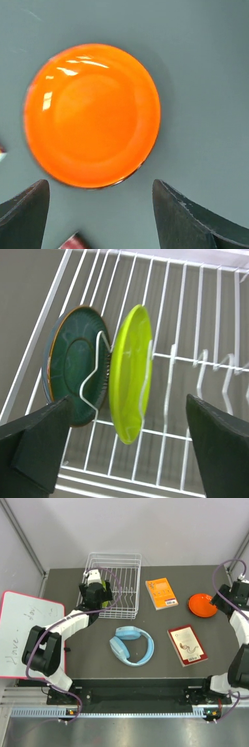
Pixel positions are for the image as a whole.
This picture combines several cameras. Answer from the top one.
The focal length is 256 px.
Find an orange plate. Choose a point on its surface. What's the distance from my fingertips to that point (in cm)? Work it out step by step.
Where the fingertips would meet: pixel (100, 184), depth: about 14.9 cm
Orange plate: pixel (92, 114), depth: about 28.5 cm
Forward = object depth - fingertip depth = 28.5 - 14.9 = 13.6 cm
Right of the fingertips: about -1.2 cm
Down from the fingertips: about -5.9 cm
Straight-line distance = sqrt(forward^2 + right^2 + down^2) = sqrt(13.6^2 + (-1.2)^2 + (-5.9)^2) = 14.9 cm
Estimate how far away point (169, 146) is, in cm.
27.2
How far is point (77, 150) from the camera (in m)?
0.287
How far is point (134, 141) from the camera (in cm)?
27.0
